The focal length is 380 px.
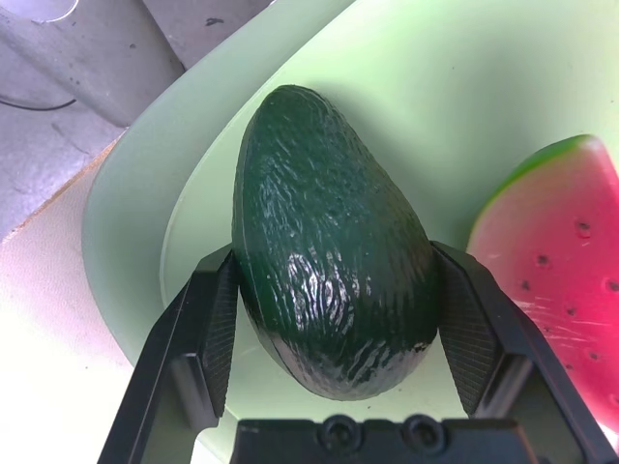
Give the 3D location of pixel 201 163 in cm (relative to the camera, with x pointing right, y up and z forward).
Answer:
(-3.7, 2.4, 13.7)

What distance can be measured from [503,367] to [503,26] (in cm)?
13.7

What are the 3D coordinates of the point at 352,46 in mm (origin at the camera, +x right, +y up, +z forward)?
(19, 71, 146)

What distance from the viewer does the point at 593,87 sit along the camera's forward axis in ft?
0.526

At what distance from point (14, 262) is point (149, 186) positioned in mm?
54

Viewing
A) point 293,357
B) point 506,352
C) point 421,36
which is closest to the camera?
point 506,352

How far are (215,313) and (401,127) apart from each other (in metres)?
0.103

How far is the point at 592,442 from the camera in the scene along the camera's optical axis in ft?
0.226

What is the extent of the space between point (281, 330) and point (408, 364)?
1.60 inches

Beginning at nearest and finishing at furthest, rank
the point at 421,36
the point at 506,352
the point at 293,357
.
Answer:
the point at 506,352
the point at 293,357
the point at 421,36

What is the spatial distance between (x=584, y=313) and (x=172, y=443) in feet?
0.380

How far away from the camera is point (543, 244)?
0.348 feet

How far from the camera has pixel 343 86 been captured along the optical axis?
0.147m

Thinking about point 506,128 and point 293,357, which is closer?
point 293,357

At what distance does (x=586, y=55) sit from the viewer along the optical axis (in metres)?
0.159

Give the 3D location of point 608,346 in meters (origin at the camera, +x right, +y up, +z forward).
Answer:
(0.088, -0.033, 0.109)

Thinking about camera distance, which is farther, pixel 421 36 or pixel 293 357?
pixel 421 36

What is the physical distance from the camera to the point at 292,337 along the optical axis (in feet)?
0.360

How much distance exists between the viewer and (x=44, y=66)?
261 millimetres

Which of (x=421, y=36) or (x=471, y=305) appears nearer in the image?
(x=471, y=305)

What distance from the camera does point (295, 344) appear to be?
110 mm

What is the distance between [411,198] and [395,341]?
0.067 meters

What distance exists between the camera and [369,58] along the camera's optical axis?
5.81 inches
